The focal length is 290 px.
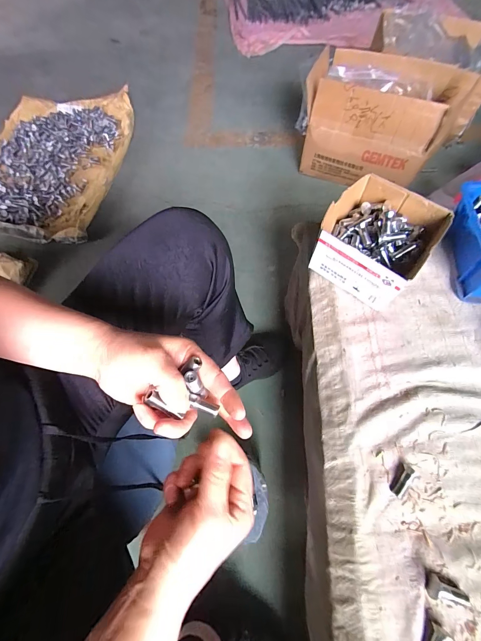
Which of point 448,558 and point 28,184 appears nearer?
point 448,558

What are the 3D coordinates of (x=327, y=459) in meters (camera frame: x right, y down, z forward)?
(0.107, 0.171, 0.354)

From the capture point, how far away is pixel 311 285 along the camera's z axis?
45.7cm

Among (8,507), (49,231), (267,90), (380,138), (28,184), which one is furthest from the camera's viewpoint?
(267,90)

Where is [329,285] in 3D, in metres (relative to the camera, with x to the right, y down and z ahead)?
(0.138, -0.055, 0.446)

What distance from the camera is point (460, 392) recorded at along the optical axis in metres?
0.37

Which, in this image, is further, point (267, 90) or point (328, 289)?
point (267, 90)

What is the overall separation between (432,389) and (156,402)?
13.74 inches

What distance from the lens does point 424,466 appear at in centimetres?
33.5

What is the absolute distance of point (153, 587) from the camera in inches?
7.54

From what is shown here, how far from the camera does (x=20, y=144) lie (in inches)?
43.60

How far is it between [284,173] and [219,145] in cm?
30.2

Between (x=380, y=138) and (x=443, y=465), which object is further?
(x=380, y=138)

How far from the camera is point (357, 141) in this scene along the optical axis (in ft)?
2.75

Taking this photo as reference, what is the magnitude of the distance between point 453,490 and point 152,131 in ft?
4.57

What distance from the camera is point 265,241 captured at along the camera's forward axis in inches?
33.70

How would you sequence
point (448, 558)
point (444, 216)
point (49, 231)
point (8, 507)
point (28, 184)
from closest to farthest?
point (8, 507) < point (448, 558) < point (444, 216) < point (49, 231) < point (28, 184)

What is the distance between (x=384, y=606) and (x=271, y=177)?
3.454 ft

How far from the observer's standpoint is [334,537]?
0.32 m

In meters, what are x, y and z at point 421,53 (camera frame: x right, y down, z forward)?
(0.524, -0.773, 0.833)

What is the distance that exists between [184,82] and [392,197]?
4.188ft

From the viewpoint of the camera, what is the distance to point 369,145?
0.83 meters
